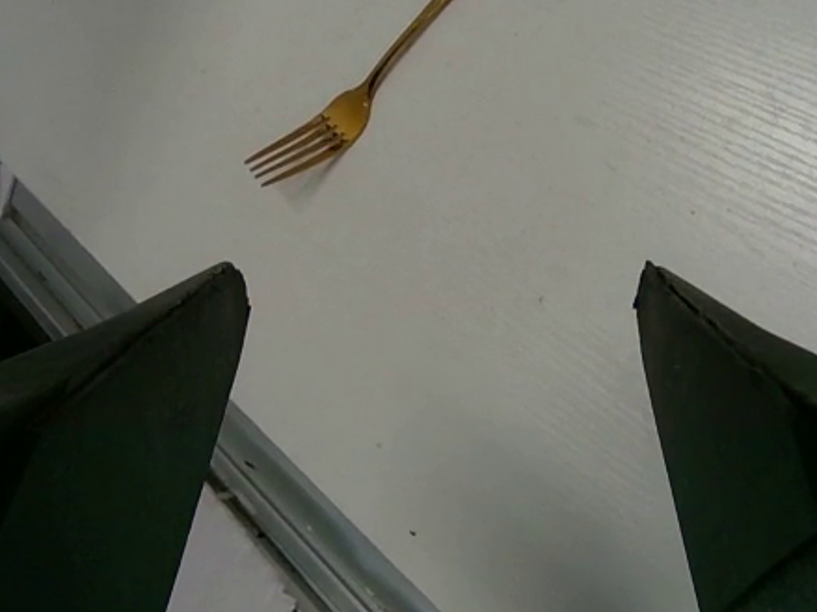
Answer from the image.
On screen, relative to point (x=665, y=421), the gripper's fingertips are higher.
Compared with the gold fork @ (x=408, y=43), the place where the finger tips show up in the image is lower.
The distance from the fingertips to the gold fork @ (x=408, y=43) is 238 millimetres.
